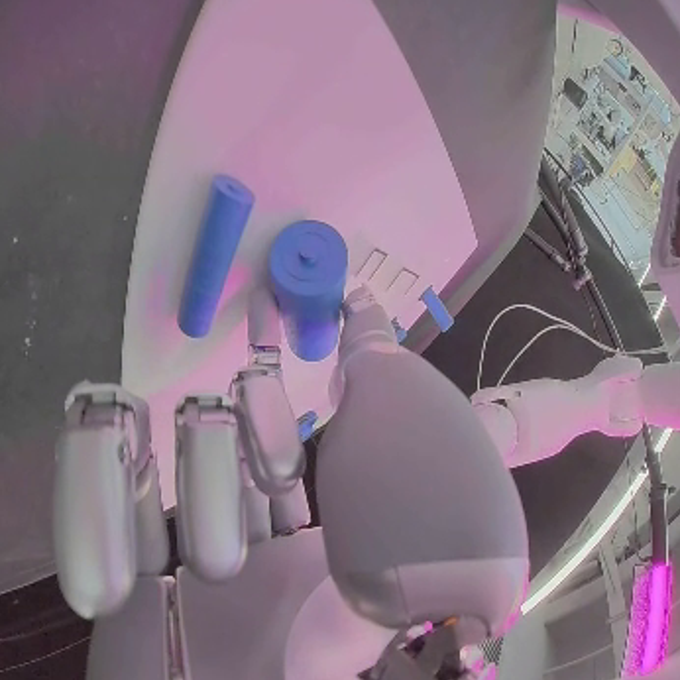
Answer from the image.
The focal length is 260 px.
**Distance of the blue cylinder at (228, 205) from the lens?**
6.9 centimeters.

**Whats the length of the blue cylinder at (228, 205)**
4.8 centimeters.

